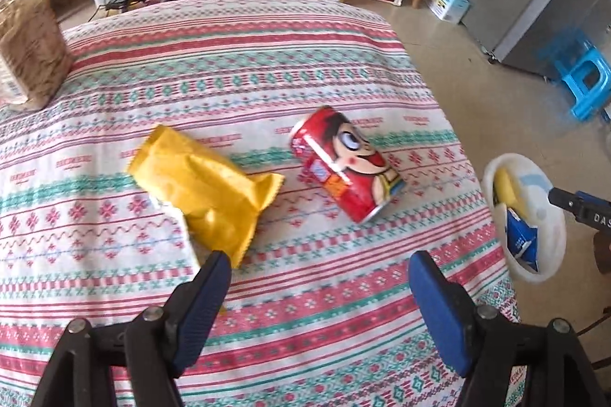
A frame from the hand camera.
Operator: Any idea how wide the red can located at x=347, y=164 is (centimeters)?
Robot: Roughly 4.5 cm
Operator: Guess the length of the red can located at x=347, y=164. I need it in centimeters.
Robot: Roughly 8.4 cm
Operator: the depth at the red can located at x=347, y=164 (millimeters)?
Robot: Roughly 195 mm
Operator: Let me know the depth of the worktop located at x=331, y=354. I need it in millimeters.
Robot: Roughly 176 mm
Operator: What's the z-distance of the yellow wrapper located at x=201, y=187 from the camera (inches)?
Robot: Roughly 7.5 in
